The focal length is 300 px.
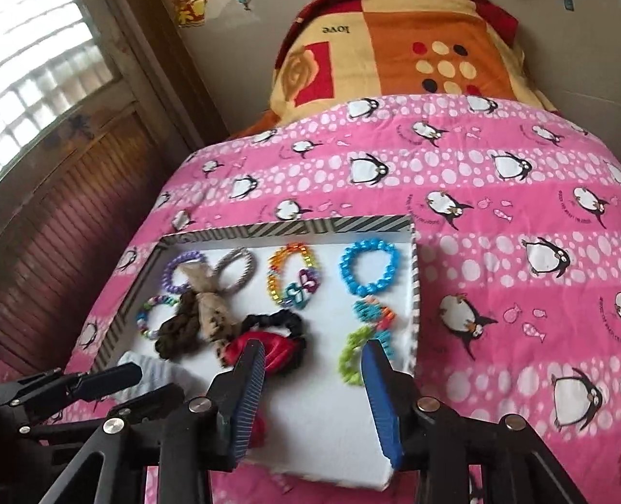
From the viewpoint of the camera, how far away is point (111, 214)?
1.825 ft

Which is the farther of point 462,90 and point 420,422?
point 462,90

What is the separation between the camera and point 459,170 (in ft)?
1.078

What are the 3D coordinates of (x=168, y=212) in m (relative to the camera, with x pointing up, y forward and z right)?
(0.071, 0.469, -0.244)

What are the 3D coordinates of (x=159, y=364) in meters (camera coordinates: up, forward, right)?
(-0.097, 0.226, -0.134)

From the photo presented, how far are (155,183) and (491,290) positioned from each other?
74.5 centimetres

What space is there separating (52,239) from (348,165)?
1.817 feet

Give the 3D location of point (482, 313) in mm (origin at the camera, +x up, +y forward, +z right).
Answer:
(-50, 216, 145)

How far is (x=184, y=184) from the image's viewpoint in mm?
515

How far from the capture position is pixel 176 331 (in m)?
0.274

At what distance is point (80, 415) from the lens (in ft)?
0.824

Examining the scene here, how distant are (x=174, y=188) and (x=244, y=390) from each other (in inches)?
20.61

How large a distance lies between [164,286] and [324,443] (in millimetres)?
275

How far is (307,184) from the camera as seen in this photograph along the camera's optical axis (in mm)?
404

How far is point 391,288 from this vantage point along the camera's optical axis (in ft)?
0.847

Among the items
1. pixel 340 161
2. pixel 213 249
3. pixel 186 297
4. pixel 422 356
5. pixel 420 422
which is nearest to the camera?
pixel 420 422

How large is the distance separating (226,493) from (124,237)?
0.603 m

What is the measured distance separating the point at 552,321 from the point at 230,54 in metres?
0.876

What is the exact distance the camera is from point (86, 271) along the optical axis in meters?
0.491

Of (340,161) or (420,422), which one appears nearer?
(420,422)

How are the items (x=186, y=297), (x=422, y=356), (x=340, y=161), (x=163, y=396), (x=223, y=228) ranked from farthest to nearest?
(x=340, y=161)
(x=223, y=228)
(x=186, y=297)
(x=422, y=356)
(x=163, y=396)

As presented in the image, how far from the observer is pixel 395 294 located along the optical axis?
25.3 centimetres

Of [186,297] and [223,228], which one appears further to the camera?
[223,228]
